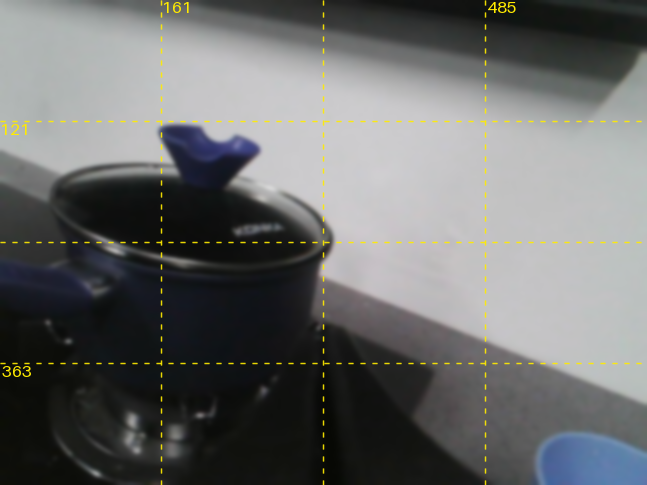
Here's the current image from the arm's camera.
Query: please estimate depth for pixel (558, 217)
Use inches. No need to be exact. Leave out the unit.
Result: 19
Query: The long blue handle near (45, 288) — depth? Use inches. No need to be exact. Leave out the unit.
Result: 9
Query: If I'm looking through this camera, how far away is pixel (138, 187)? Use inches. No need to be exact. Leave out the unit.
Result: 12
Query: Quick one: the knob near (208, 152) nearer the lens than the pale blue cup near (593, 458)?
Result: No
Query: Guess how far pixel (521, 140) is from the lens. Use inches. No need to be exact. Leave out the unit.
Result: 19
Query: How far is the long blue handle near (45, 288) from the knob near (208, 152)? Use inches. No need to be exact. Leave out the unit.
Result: 5
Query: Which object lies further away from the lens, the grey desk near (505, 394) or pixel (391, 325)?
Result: pixel (391, 325)
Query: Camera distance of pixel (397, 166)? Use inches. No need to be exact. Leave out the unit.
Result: 21
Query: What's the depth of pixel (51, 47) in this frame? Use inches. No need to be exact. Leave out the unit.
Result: 28
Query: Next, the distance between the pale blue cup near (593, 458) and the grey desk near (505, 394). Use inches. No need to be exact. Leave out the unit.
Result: 8
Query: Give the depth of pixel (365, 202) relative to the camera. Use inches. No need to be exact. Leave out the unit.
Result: 23
